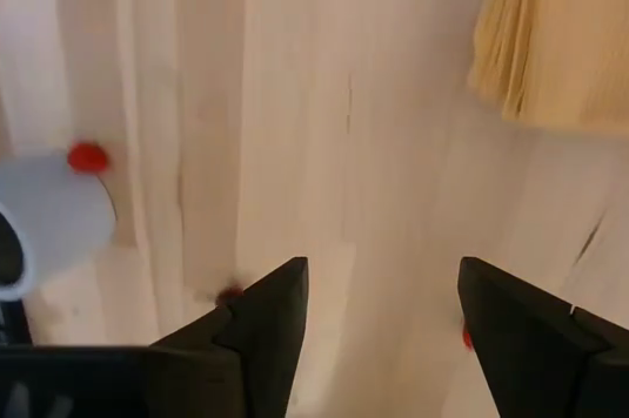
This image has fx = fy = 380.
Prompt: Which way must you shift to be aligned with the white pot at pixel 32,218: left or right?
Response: Left

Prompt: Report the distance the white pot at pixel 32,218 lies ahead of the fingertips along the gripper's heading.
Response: 5.0 inches

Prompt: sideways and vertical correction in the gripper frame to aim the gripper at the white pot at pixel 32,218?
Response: 8.2 inches to the left and 1.3 inches down

